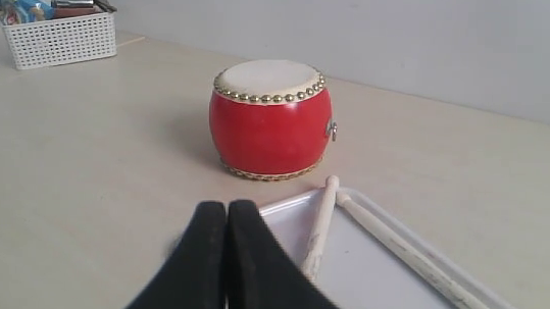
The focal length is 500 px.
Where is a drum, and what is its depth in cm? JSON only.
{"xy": [271, 125], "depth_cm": 51.5}
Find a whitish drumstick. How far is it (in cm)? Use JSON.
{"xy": [462, 299], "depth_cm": 37.3}
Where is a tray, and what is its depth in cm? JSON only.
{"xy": [362, 276], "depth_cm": 40.7}
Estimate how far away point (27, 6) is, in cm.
97.7
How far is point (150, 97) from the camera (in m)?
0.814
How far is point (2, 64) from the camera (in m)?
1.052
